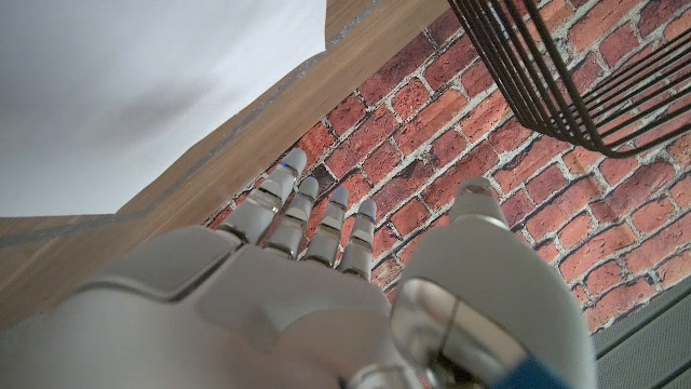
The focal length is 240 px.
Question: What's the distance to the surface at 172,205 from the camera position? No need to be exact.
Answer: 36 centimeters.

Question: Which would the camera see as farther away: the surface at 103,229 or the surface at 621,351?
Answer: The surface at 621,351.

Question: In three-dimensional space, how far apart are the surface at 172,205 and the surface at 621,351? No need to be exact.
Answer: 178 centimeters.

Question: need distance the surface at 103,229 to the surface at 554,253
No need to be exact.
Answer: 84 centimeters.

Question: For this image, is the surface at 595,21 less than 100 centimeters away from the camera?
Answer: Yes.

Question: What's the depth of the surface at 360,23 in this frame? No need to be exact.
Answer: 30 centimeters.

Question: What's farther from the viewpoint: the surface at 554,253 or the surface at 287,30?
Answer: The surface at 554,253.

